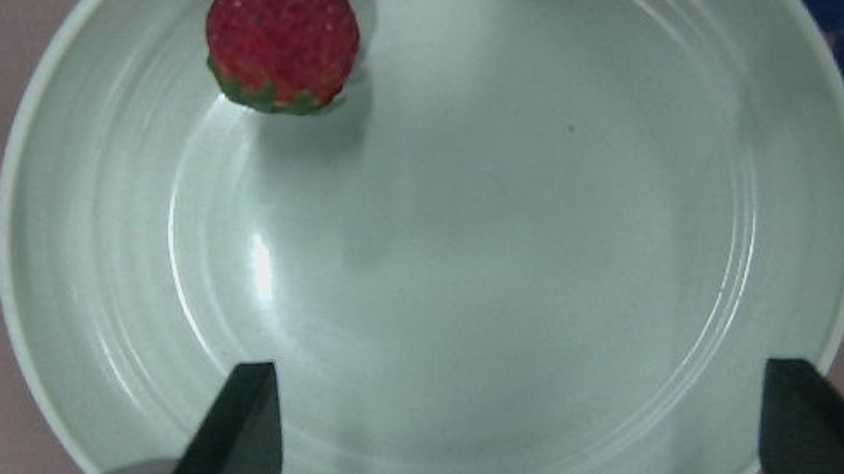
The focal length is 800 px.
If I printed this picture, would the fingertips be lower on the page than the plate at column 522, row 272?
Yes.
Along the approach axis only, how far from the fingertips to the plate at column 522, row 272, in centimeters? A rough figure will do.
5 centimeters.
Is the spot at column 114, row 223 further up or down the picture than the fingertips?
Up.
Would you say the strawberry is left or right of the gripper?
Left.
